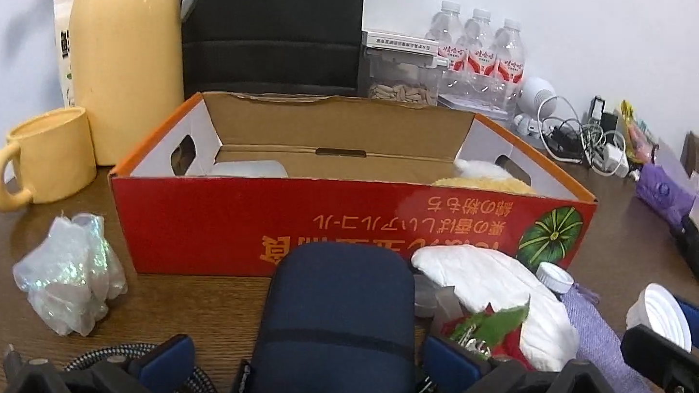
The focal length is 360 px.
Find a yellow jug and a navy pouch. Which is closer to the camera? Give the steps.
Yellow jug: pixel (127, 16), depth ≈ 28.1 cm
Navy pouch: pixel (332, 365), depth ≈ 13.7 cm
Comparison: 13.7 < 28.1
Closer to the camera: navy pouch
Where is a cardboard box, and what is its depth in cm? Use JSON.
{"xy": [361, 162], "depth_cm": 39.5}
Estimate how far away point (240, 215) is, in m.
0.195
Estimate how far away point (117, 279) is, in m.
0.178
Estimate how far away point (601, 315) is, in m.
0.207
